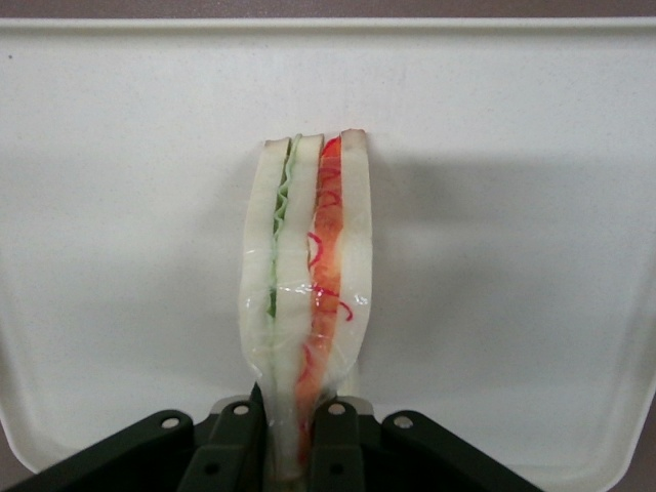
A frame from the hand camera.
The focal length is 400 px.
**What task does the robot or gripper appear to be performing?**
It appears to be picking up or placing a wrapped sandwich at a tray.

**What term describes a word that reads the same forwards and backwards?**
Such a word is called a palindrome.

**Can you tell me which is farther away, the spot at <490, 299> or the spot at <370, 449>?**
spot at <490, 299>

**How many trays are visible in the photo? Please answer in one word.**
One

**Checking: how far is the tray located at <513, 205> from my camera right now (m)?**
0.193

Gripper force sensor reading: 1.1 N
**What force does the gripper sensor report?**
1.1 N

**From where this photo was taken, how far away is the sandwich located at <305, 278> (m)?**
0.130

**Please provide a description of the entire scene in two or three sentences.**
A black gripper reaches in from the bottom of the view and holds a sandwich in clear wrapping. The sandwich has white bread with a green layer and a reddish-orange layer of filling. Behind it is a large off-white tray with rounded corners, resting on a brownish surface.

